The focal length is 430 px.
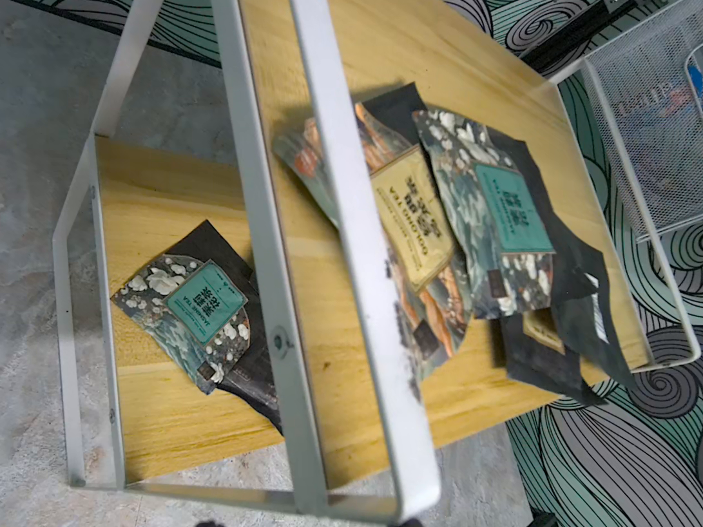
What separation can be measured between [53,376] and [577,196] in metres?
0.418

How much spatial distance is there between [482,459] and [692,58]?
604 millimetres

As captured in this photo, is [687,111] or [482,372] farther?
[687,111]

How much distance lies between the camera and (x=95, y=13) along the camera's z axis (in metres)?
0.482

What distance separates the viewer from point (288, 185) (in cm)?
12.1

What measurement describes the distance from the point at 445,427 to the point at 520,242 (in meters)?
0.093

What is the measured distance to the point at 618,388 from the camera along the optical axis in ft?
2.456

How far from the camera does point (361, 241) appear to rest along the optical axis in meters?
0.095

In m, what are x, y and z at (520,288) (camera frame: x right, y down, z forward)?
(0.068, 0.011, 0.186)

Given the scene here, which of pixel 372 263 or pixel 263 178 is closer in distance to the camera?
pixel 372 263

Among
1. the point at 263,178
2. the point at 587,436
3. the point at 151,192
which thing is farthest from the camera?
the point at 587,436

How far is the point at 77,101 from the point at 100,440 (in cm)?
31.7

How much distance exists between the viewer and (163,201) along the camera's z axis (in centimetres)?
28.1

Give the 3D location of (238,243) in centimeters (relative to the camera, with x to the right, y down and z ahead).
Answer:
(-8.4, -1.3, 31.1)

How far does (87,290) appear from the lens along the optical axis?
1.233 ft

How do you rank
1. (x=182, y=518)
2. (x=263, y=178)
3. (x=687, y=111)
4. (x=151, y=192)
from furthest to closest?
(x=687, y=111) → (x=182, y=518) → (x=151, y=192) → (x=263, y=178)

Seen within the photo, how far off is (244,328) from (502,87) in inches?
8.27

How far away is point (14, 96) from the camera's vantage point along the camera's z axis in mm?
389

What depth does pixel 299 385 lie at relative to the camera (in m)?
0.104

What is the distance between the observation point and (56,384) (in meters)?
0.334

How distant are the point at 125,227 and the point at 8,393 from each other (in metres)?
0.182

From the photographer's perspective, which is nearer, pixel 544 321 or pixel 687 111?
pixel 544 321

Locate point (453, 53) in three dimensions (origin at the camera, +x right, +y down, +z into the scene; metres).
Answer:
(0.050, -0.099, 0.235)
